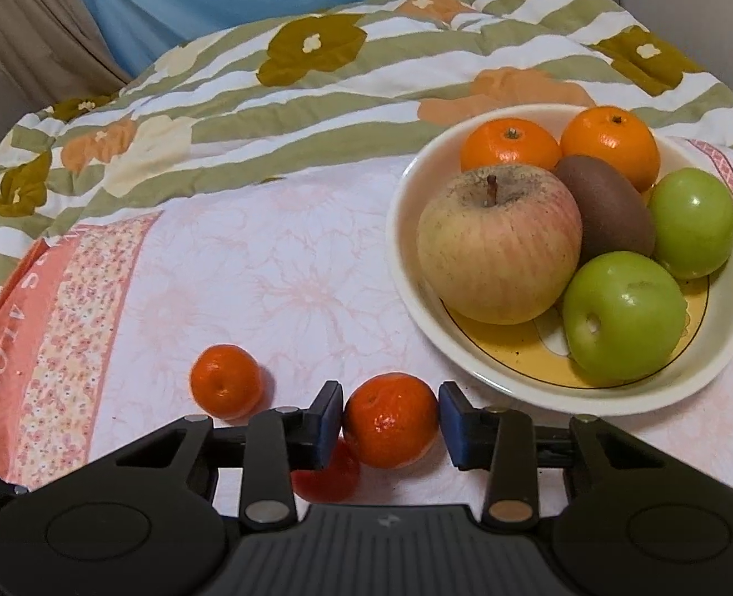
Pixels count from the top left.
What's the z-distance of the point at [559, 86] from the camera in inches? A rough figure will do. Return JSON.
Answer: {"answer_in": 22}
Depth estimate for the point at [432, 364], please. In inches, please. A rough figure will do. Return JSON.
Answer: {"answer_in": 8}
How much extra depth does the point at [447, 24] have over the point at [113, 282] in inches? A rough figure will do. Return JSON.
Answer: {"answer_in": 18}
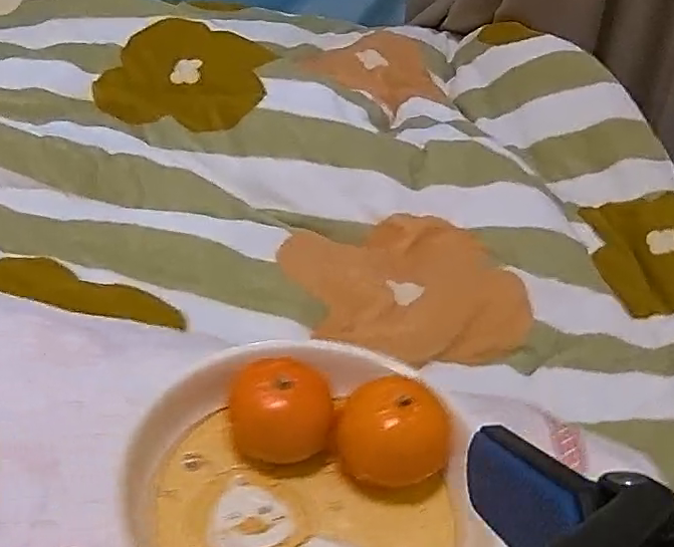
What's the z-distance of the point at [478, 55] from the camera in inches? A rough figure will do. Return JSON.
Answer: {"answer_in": 49}
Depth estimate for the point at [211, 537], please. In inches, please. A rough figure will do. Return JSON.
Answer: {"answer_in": 14}
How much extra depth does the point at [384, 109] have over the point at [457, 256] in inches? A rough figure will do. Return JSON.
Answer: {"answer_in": 10}
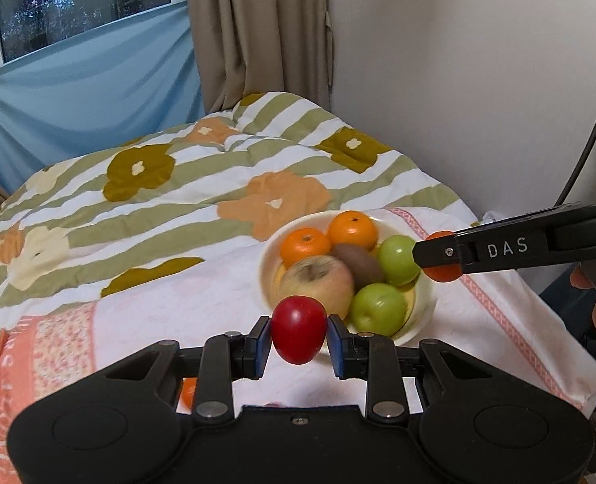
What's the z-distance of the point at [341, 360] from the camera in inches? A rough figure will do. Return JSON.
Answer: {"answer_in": 4}
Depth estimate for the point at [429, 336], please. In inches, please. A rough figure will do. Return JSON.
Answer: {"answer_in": 11}
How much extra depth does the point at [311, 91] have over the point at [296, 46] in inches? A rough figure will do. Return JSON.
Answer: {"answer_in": 8}
